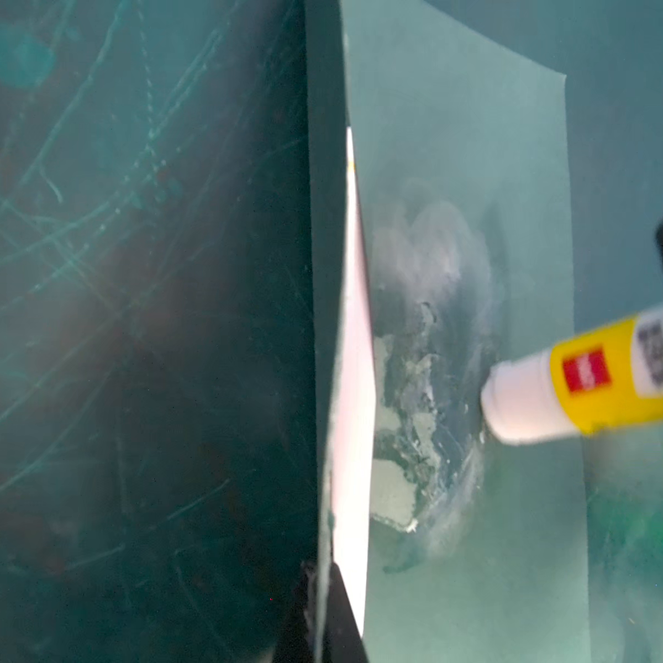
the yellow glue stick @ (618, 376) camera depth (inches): 4
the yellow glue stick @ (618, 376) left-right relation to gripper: right
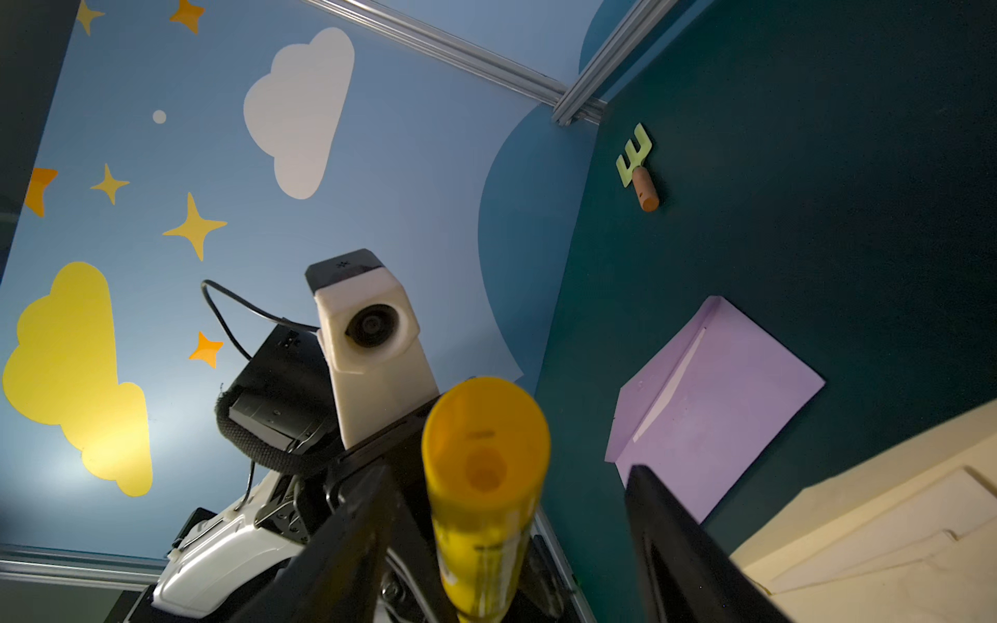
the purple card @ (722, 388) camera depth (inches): 12
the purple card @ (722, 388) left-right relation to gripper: right
